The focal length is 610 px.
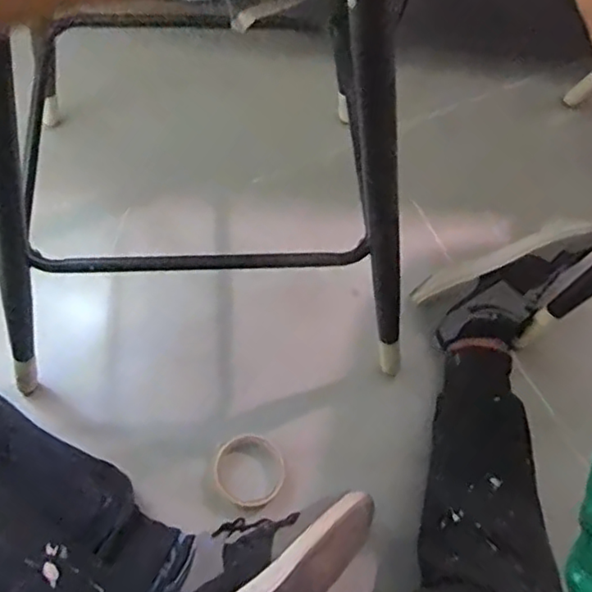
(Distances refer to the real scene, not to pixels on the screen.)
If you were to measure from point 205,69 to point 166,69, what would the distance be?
6.6 centimetres

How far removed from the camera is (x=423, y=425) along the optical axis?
0.824 m

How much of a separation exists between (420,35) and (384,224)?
51.3 centimetres

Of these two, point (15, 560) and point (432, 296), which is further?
point (432, 296)

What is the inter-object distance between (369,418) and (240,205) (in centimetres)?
37.9

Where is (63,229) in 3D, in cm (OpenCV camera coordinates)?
(-34.1, -9.8, 89.3)

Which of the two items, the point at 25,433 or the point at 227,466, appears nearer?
the point at 25,433

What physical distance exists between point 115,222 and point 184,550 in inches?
19.44

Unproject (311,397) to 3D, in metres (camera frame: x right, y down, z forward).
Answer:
(0.021, 0.142, 0.858)

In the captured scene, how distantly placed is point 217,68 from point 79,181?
0.296 meters

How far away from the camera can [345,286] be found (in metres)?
0.926

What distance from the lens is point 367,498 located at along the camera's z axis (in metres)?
0.731

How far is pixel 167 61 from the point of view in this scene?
1026 mm

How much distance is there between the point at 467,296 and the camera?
0.852 metres

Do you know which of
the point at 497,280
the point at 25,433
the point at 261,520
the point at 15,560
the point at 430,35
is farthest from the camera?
the point at 430,35

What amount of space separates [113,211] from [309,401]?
0.420m

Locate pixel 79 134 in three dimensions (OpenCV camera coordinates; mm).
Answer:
(-353, -264, 996)

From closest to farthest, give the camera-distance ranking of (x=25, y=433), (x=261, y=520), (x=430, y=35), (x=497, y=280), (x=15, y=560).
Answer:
(x=15, y=560)
(x=25, y=433)
(x=261, y=520)
(x=497, y=280)
(x=430, y=35)

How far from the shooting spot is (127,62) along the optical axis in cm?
102.5

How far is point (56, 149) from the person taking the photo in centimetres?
97.8

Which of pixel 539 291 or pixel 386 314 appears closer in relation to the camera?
pixel 386 314

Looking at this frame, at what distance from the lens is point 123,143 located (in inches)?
39.36

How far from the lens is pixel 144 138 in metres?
1.004
